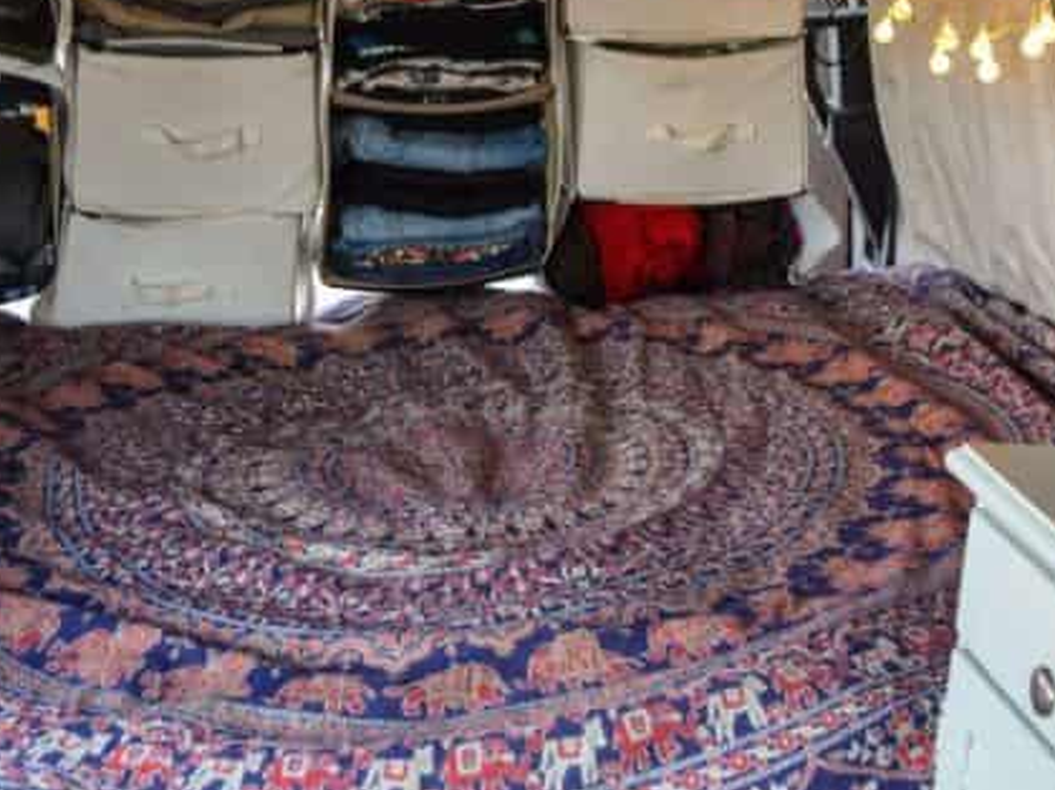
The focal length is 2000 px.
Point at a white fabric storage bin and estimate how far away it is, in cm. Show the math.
Position in the image: (177, 271)
Endpoints: (54, 276), (304, 263)
Span in the image = √((304 − 54)² + (276 − 263)²) = 250 px
True span ≈ 28.3 cm
Depth = focal length × true span ÷ span in the image = 2000 × 28.3 ÷ 250 = 226.4 cm
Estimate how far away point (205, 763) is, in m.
1.340
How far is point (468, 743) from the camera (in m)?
1.365
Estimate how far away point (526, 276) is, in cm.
242.1
